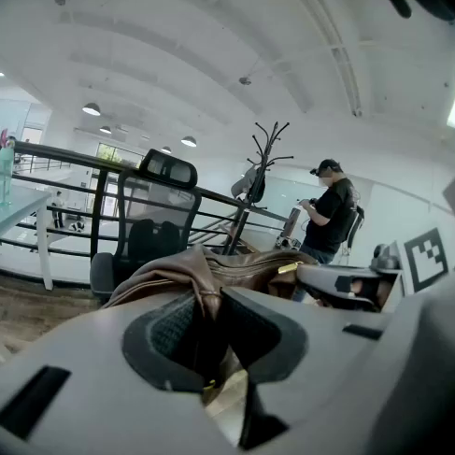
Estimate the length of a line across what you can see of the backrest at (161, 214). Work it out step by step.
True size ≈ 45.4 cm
Edge pixels: (119, 212), (195, 216)
Apparent size = √((195 - 119)² + (216 - 212)²) = 76 px
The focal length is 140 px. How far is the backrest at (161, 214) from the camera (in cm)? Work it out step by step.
Distance from the camera = focal length × true size / apparent size = 140 × 45.4 / 76 = 83.6 cm
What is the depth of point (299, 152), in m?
2.960
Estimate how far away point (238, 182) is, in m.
1.038
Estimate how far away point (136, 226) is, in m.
0.711
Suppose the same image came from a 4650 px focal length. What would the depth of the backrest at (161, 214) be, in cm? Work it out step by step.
Distance from the camera = focal length × true size / apparent size = 4650 × 45.4 / 76 = 2777.8 cm
